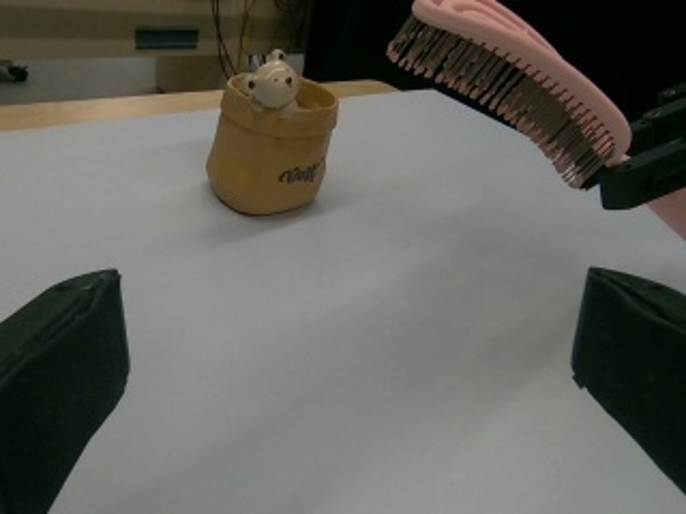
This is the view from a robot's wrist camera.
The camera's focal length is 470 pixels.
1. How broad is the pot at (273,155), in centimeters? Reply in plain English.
To grasp the pot at (273,155), the gripper must open about 7.4 centimeters.
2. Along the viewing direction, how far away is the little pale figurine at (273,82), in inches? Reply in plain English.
The little pale figurine at (273,82) appears at a camera distance of 10.4 inches.
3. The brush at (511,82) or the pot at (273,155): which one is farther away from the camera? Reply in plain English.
When the brush at (511,82) and the pot at (273,155) are compared by camera distance, the farther is the pot.
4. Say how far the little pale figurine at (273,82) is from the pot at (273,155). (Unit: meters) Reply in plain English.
A straight line from the little pale figurine at (273,82) to the pot at (273,155) would be 0.048 meters long.
